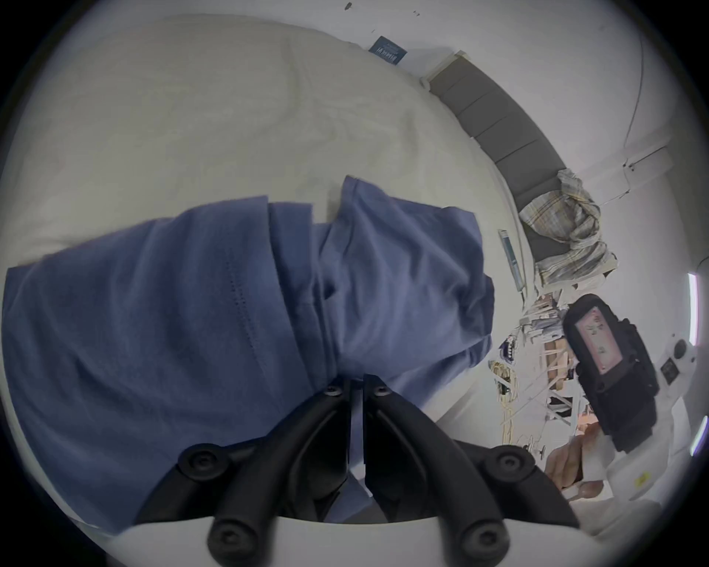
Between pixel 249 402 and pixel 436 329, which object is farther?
pixel 436 329

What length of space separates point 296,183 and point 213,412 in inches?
6.43

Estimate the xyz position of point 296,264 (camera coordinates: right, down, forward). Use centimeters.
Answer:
(-3.2, -1.1, 11.2)

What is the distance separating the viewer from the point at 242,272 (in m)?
0.095

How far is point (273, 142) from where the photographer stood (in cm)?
14.2

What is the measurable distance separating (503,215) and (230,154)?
64.8 centimetres

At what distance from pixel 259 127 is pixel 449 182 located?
12.16 inches

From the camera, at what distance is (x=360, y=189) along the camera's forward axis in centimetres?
14.6

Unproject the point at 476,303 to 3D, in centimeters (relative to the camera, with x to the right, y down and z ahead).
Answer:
(11.2, 1.8, 17.4)

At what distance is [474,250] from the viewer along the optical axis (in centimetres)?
17.6

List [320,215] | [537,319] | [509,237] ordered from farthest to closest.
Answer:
[537,319] → [509,237] → [320,215]

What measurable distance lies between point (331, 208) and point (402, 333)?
0.110 metres

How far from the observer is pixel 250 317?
0.096 m

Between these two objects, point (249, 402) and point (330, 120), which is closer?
point (249, 402)

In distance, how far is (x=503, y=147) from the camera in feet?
1.846

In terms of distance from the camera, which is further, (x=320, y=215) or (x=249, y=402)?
(x=320, y=215)

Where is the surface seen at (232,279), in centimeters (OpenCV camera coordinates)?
(-6.1, -0.2, 9.3)

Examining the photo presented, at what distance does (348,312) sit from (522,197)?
2.659ft

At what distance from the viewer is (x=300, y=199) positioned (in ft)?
0.479

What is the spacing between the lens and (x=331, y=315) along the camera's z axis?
11.7cm

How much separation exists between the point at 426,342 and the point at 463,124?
3.240 ft

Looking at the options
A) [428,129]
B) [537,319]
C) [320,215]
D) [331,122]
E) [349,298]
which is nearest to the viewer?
[349,298]

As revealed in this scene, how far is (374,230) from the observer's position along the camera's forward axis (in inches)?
5.73
